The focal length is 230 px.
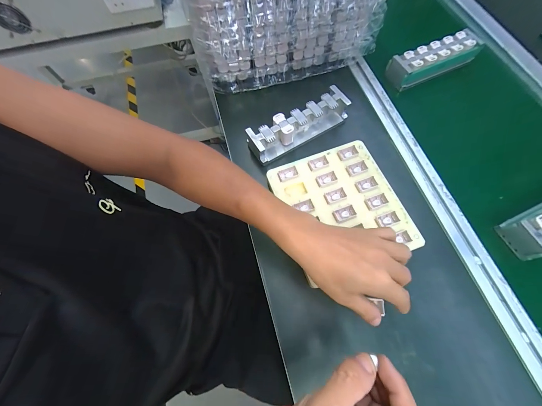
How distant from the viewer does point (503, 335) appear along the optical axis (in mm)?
311

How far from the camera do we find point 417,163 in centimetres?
41.2

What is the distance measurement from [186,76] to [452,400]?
179.4 centimetres

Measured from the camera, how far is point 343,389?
0.588ft

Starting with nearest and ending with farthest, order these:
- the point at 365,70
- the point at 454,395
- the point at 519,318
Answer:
1. the point at 454,395
2. the point at 519,318
3. the point at 365,70

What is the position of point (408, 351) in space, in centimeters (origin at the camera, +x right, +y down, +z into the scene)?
(18.5, 19.9, 31.0)

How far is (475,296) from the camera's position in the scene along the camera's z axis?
33.0cm

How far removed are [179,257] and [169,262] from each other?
0.025 m

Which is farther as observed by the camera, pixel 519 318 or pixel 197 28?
pixel 197 28

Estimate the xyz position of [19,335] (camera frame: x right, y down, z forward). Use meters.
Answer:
(-0.155, 0.082, 0.142)

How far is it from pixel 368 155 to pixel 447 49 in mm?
317

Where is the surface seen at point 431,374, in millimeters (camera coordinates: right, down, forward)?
(206, 221, 297)

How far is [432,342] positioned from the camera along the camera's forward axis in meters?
0.309

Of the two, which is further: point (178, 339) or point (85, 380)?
point (178, 339)

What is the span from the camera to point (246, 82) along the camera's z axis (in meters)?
0.503

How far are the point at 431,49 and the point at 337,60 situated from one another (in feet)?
0.617

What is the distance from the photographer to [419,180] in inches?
15.73

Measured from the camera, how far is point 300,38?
0.432 metres

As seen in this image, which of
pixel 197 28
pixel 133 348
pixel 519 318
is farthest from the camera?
pixel 197 28

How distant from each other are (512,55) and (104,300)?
829 mm

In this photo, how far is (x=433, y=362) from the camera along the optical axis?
30.1 centimetres

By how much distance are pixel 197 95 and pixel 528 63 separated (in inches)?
63.79

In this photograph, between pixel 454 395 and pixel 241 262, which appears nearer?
pixel 454 395
